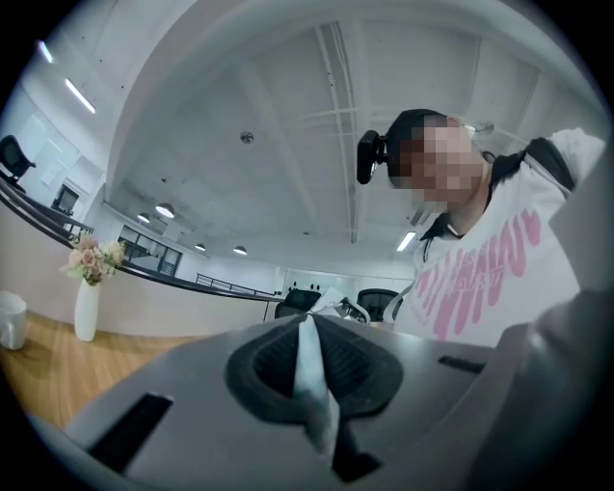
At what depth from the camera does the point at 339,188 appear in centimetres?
314.7

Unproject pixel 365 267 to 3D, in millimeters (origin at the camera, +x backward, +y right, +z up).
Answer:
(-5061, 2144, -814)

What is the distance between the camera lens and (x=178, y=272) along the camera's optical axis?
4.913 m

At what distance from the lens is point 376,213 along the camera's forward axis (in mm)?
3616

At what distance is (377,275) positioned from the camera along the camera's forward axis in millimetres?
4941

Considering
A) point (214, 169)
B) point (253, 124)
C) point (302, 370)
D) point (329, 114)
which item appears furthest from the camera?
point (214, 169)

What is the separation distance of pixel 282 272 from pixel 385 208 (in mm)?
4359

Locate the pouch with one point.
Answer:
(311, 380)

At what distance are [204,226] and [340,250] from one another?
221.58 inches

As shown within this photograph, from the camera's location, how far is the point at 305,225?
4.829m

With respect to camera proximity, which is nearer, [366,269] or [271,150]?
[271,150]

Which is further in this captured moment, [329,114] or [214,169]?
[214,169]

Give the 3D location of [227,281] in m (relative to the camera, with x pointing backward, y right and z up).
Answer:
(-5.558, -3.298, -1.499)

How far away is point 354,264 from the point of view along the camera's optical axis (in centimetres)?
516.1

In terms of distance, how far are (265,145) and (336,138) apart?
1331 millimetres

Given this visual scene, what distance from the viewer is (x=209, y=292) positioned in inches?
26.64

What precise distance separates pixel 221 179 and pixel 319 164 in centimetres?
251.1

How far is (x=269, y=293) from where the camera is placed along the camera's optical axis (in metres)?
5.505
